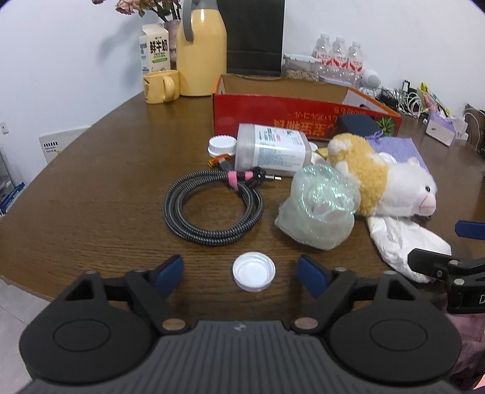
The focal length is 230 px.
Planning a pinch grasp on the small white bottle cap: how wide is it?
Looks like 3.1 cm.
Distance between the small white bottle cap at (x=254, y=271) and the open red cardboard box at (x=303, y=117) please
24.7 cm
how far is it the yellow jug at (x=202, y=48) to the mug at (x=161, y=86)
14.2 cm or so.
